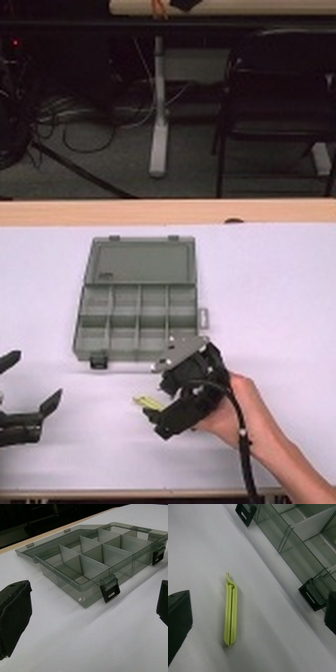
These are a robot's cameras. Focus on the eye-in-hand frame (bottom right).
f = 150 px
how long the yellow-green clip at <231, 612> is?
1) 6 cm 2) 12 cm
1)
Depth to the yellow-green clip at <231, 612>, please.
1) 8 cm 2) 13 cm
2)
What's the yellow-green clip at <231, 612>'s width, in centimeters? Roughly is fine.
1 cm
